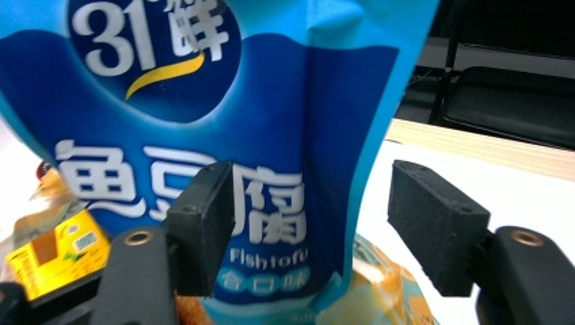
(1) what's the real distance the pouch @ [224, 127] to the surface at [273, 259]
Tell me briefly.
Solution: My estimate is 6.0 centimeters.
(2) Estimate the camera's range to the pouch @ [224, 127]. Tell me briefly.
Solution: Depth: 10.9 centimeters.
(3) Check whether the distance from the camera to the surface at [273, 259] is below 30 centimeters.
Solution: yep
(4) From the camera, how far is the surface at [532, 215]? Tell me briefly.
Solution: It's 27.5 centimeters away.
